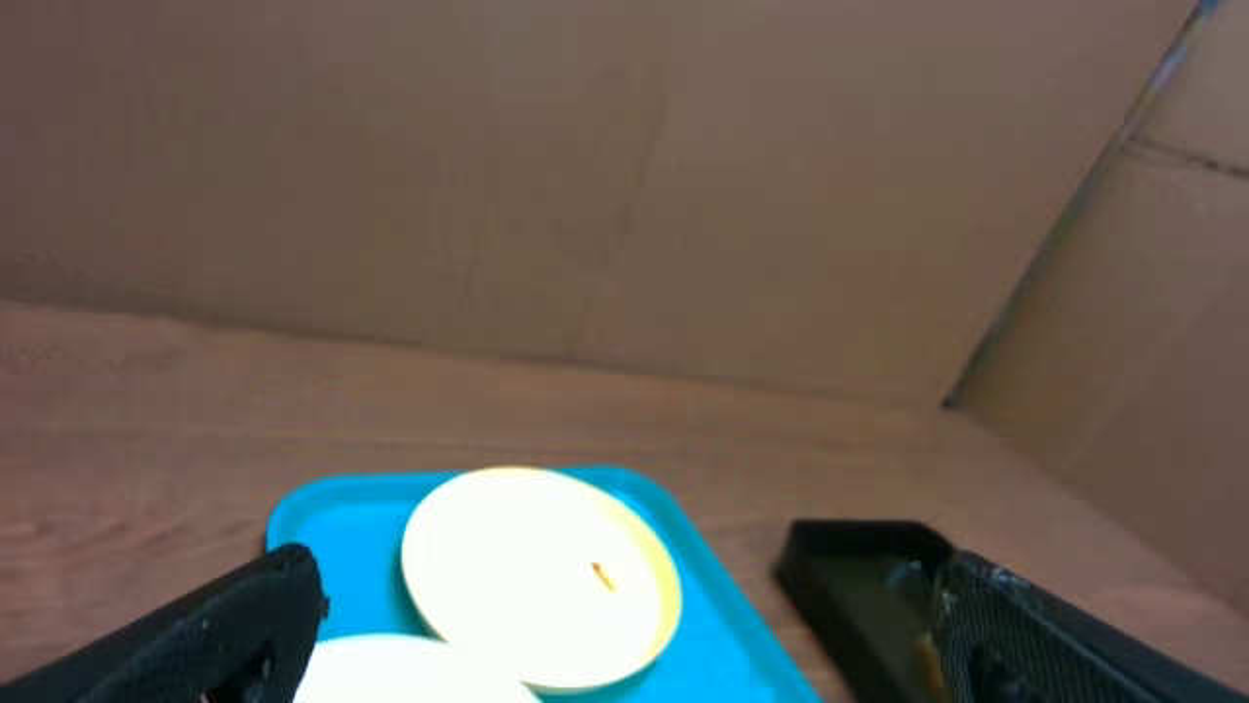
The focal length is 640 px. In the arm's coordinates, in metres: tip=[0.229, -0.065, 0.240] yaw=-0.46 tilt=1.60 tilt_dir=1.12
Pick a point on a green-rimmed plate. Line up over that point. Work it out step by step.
Green-rimmed plate: at (543, 577)
Spot straight below the gripper: below the image
Error right in the image ≈ 0.030 m
Error up in the image ≈ 0.255 m
Image right, in the arm's axes = (cos(yaw), sin(yaw)) = (cos(-0.46), sin(-0.46)) = (0.896, -0.444)
Image up, in the arm's axes = (-sin(yaw), cos(yaw)) = (0.444, 0.896)
Move = error right × image right + error up × image up = 0.030 × (0.896, -0.444) + 0.255 × (0.444, 0.896) = (0.140, 0.215) m
Target = tip + move = (0.229, -0.065) + (0.140, 0.215) = (0.369, 0.150) m
Length of the move = √(0.140² + 0.215²) = 0.257 m
Lined up already (within 0.02 m)? 0.257 ≥ 0.02, so no
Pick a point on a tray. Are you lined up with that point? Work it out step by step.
Tray: at (726, 627)
Spot straight below the gripper: below the image
Error right in the image ≈ 0.165 m
Error up in the image ≈ 0.255 m
Image right, in the arm's axes = (cos(yaw), sin(yaw)) = (cos(-0.46), sin(-0.46)) = (0.896, -0.444)
Image up, in the arm's axes = (-sin(yaw), cos(yaw)) = (0.444, 0.896)
Move = error right × image right + error up × image up = 0.165 × (0.896, -0.444) + 0.255 × (0.444, 0.896) = (0.261, 0.155) m
Target = tip + move = (0.229, -0.065) + (0.261, 0.155) = (0.490, 0.090) m
Length of the move = √(0.261² + 0.155²) = 0.304 m
Lined up (within 0.02 m)? 0.304 ≥ 0.02, so no
